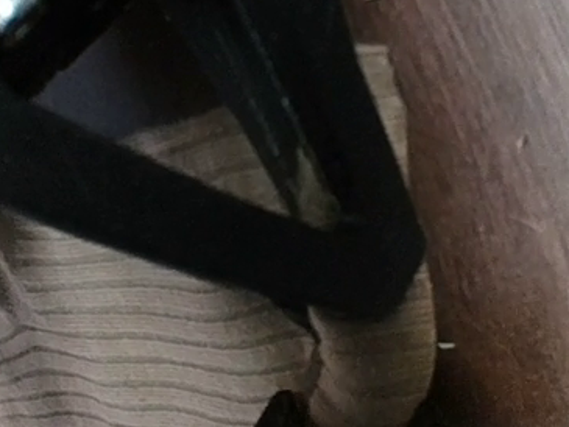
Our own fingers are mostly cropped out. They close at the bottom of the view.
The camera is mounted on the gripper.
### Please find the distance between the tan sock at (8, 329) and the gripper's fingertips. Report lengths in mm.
around 110 mm

